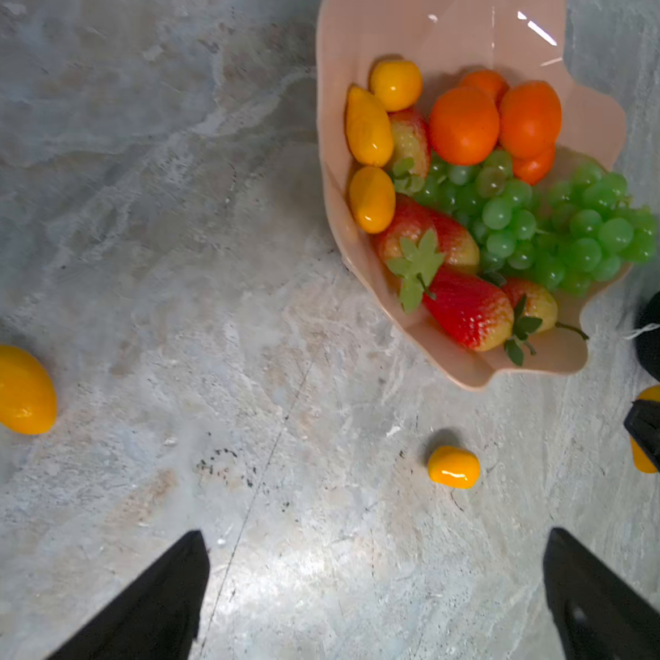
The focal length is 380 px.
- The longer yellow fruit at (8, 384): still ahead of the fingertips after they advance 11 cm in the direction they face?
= No
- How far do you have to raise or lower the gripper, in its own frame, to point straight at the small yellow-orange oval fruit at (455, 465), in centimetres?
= down by 10.6
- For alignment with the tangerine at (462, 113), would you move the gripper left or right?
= right
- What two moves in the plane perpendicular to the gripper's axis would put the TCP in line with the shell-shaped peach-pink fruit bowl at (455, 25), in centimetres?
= right by 5.1, up by 14.0
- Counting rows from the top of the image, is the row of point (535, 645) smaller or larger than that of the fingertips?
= Larger
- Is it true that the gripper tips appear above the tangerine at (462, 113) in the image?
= No
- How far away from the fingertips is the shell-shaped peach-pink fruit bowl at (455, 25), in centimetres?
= 28.3
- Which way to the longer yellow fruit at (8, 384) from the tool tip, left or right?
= left
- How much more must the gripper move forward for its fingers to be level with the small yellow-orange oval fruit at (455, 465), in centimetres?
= 12.8
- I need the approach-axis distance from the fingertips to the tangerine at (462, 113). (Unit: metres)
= 0.189
